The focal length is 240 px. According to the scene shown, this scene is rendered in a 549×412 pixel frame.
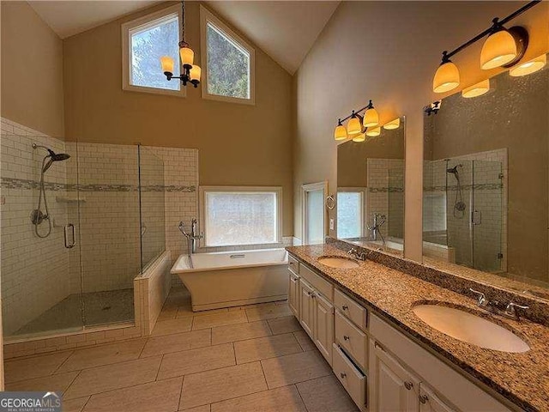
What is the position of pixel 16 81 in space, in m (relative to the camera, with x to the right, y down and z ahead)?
(-2.84, -1.37, 2.60)

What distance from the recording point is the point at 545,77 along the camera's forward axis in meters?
1.14

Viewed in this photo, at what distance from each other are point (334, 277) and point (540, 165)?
1277mm

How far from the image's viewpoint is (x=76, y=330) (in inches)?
95.4

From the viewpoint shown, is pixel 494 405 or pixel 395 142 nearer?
pixel 494 405

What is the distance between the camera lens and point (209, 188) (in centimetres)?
400

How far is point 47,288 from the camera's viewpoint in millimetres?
2924

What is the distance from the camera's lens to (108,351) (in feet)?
7.54

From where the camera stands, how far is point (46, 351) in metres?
2.29

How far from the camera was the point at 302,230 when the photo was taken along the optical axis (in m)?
3.93

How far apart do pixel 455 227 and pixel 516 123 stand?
683mm

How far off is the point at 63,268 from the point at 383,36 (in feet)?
15.2

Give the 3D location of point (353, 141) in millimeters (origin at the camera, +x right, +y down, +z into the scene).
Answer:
(880, -718, 2623)

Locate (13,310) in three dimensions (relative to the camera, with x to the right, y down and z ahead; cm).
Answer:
(-271, 108, 245)

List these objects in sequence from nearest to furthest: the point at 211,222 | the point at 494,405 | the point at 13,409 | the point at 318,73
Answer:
1. the point at 494,405
2. the point at 13,409
3. the point at 318,73
4. the point at 211,222

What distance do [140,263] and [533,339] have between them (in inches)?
141

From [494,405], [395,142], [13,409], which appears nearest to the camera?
[494,405]

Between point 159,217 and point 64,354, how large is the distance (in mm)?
1967

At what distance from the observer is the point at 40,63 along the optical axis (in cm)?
296

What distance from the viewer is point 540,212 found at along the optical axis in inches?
45.9

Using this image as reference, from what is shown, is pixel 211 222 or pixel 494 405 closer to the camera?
pixel 494 405

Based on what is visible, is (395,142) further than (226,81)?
No

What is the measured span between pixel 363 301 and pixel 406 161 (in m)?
1.23
